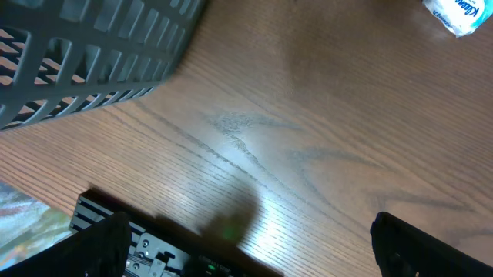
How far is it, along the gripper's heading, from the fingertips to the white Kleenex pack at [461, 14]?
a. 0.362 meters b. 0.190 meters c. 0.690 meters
b.
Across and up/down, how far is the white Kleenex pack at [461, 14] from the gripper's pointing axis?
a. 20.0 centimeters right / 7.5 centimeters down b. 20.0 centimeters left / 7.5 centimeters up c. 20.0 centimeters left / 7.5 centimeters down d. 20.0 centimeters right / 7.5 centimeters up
d.
